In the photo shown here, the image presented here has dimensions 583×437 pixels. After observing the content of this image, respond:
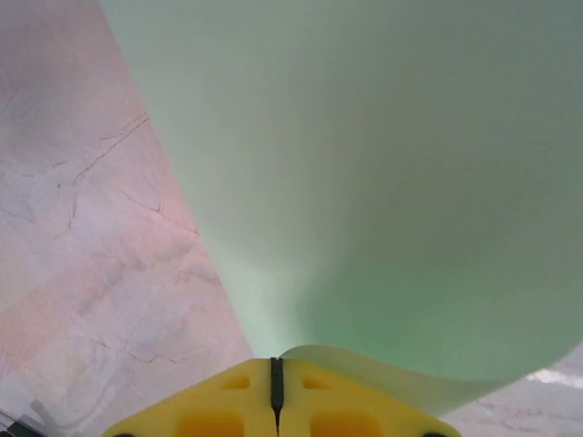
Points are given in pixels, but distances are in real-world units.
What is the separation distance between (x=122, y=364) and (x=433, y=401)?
15.2 centimetres

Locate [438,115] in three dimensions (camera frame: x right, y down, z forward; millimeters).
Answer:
(26, -18, 80)

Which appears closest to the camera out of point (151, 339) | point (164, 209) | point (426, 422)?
point (426, 422)

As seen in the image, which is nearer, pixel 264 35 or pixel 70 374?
pixel 264 35

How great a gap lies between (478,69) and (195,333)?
12.7cm

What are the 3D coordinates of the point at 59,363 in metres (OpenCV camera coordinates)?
(-0.138, 0.087, 0.264)

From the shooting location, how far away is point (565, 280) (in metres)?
0.083

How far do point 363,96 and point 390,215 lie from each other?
2.5 cm

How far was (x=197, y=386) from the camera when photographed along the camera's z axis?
0.077 metres

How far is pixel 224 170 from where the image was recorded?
0.369 ft

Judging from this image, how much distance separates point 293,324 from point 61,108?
9.5 cm

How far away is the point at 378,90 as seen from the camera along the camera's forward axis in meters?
0.083

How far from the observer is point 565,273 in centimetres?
8.3

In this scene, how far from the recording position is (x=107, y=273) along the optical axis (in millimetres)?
173

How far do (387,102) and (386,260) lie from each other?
0.035 meters

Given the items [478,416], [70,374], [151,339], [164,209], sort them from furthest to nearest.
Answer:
[70,374], [151,339], [164,209], [478,416]

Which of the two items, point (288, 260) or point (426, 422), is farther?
point (288, 260)

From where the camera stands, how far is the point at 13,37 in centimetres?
12.9

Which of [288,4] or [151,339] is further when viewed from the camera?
[151,339]

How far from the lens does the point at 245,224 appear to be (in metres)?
0.118

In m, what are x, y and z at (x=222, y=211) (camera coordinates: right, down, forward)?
(-0.019, -0.002, 0.121)

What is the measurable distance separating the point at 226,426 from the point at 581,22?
0.078m

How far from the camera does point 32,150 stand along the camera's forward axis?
0.510 feet
